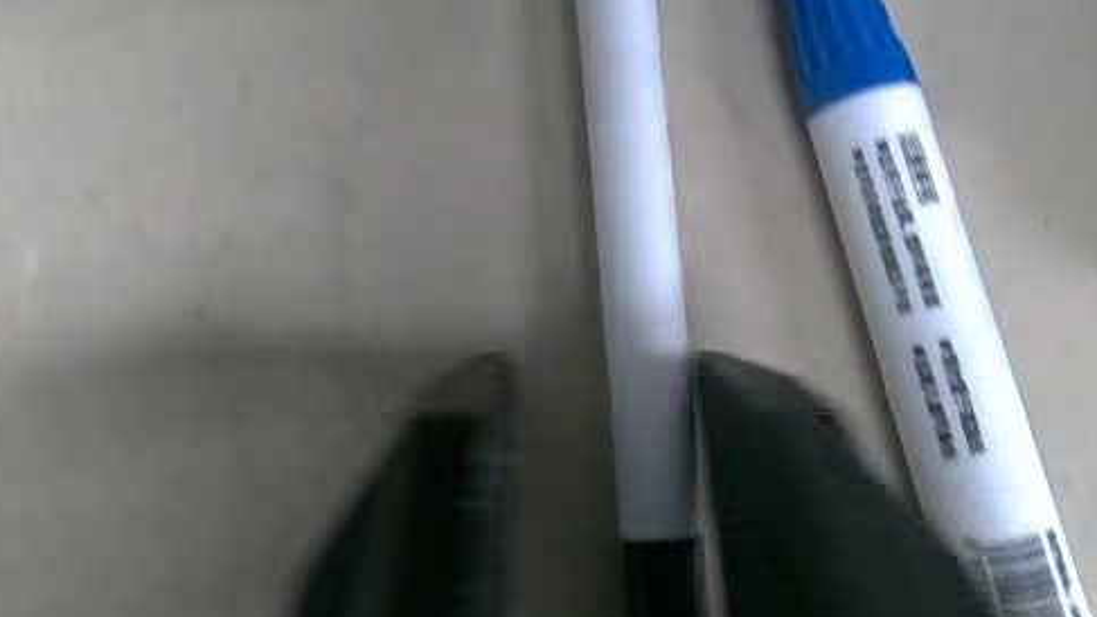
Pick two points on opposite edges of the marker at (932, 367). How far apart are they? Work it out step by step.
Physical span ≈ 1.3 cm
Endpoints: (886, 383), (1002, 345)
Apparent span = sqrt((1002 - 886)^2 + (383 - 345)^2) = 122 px
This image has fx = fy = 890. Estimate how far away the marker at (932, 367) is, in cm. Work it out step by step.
Distance = focal length * physical span / apparent span = 890 * 1.3 / 122 = 9.5 cm
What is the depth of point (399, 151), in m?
0.108
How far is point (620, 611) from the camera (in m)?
0.098
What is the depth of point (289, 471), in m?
0.100
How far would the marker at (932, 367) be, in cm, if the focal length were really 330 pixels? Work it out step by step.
Distance = focal length * physical span / apparent span = 330 * 1.3 / 122 = 3.5 cm
